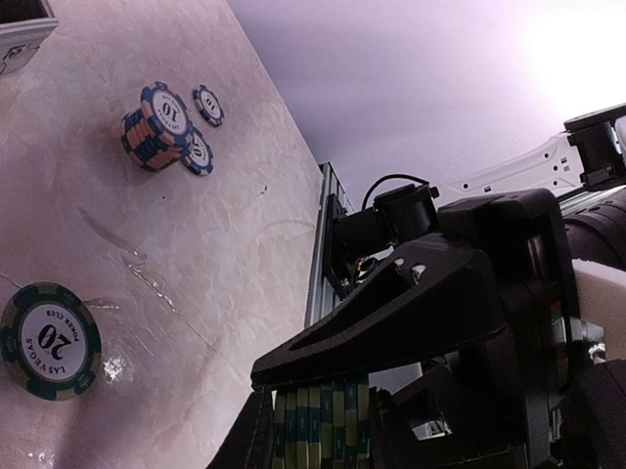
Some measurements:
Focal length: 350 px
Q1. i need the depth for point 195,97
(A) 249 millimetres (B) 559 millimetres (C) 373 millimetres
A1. A

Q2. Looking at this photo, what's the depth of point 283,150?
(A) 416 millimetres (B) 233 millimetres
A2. A

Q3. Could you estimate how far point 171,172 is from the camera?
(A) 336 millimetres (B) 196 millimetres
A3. B

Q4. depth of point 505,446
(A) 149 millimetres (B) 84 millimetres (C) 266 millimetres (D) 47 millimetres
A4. B

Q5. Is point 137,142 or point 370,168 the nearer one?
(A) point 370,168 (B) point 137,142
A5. B

